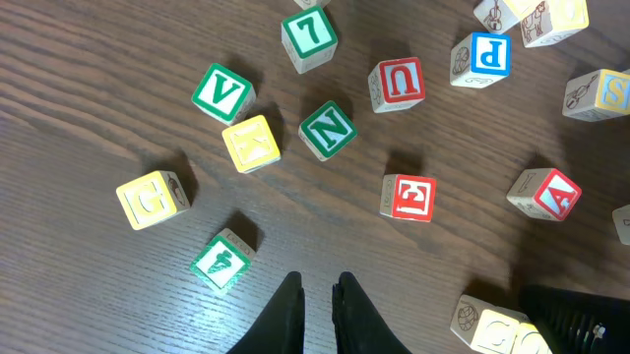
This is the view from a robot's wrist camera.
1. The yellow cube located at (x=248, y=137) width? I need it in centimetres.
2.9 cm
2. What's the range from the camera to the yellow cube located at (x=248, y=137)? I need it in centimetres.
20.9 cm
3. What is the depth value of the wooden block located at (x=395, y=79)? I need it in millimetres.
221 mm
